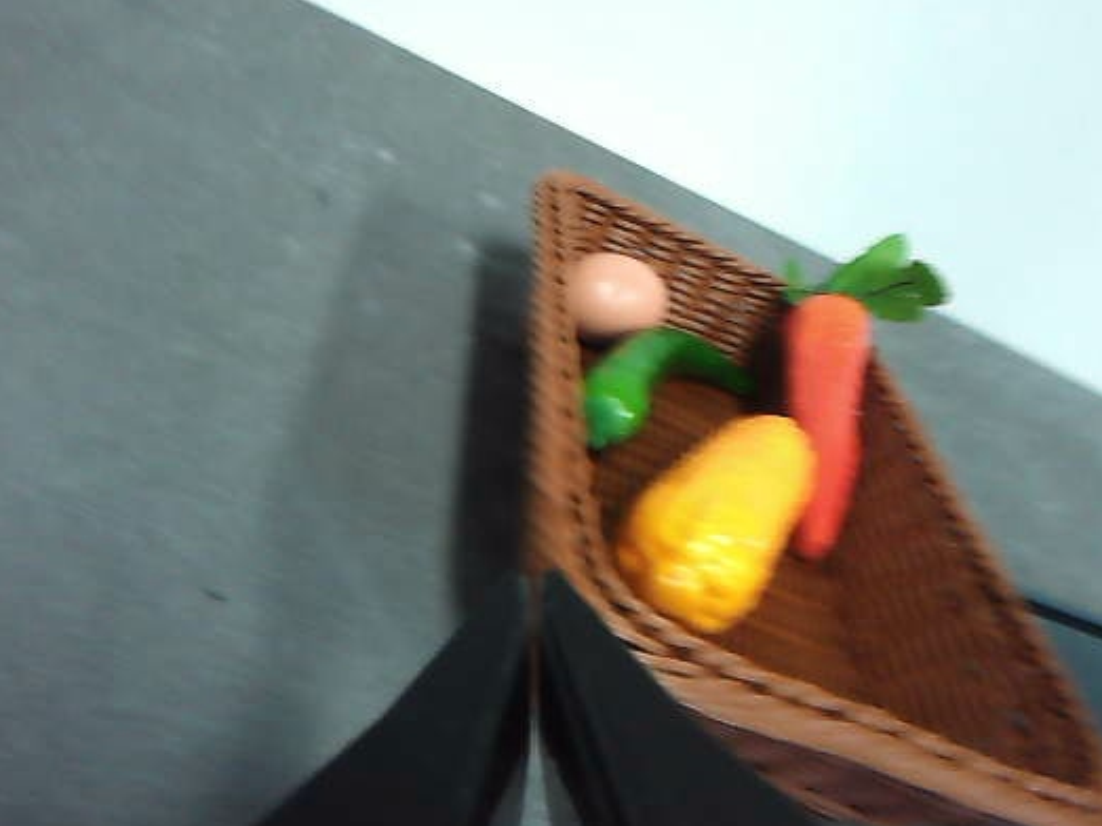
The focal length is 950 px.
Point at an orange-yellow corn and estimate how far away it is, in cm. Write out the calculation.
Location: (709, 529)
Opposite edges: (655, 481), (783, 545)
Size in the image = √((783 - 655)² + (545 - 481)²) = 143 px
Physical size ≈ 4.8 cm
Distance from the camera = focal length · physical size / size in the image = 950 · 4.8 / 143 = 31.9 cm
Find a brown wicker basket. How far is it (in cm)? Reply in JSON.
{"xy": [890, 683], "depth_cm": 34.3}
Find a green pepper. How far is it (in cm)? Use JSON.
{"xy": [618, 386], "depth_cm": 36.4}
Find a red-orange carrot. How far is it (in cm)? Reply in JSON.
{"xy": [829, 336], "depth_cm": 44.7}
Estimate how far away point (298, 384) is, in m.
0.34
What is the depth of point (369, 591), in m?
0.28
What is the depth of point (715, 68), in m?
0.73
